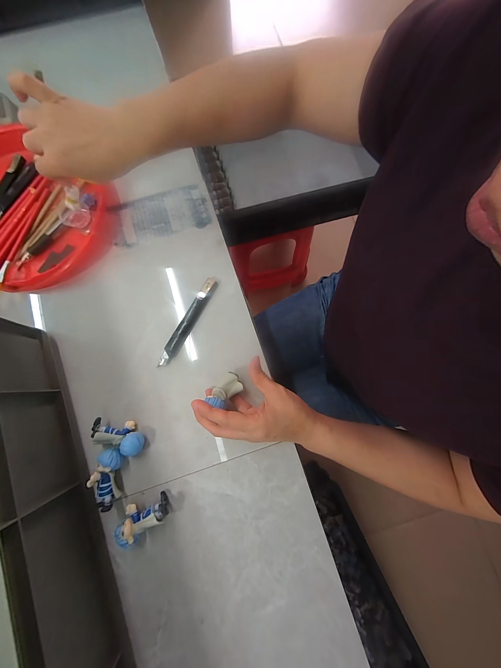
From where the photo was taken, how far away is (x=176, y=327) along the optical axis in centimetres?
34.5

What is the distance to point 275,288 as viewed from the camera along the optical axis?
1.088m

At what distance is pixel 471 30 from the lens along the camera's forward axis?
6.53 inches

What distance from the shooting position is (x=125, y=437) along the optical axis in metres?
0.300

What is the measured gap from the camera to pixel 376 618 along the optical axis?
756 millimetres

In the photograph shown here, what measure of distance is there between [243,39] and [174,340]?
3.115 ft

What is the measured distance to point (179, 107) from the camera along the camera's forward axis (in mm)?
249

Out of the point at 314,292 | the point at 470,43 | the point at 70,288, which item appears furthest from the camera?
the point at 314,292

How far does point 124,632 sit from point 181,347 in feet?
1.058

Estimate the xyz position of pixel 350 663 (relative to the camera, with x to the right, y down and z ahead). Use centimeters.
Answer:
(11.2, 36.8, 28.4)

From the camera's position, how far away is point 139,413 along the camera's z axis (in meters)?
0.330

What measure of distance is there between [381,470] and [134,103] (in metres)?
0.463

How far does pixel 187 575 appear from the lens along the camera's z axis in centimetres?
29.6

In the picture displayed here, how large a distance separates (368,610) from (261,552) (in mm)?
812

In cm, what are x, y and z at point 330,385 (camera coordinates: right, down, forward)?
(15.6, 10.0, 49.4)

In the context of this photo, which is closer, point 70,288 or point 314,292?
point 70,288

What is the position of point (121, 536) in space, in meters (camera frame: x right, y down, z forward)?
(-0.141, 0.222, 0.279)

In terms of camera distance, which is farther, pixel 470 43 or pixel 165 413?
pixel 165 413

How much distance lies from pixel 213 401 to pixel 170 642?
0.271 m

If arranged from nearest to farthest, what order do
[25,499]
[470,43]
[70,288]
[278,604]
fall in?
[470,43] < [25,499] < [278,604] < [70,288]

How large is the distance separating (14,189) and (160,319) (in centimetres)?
29.8

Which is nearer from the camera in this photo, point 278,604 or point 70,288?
point 278,604

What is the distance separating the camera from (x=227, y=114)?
0.272m
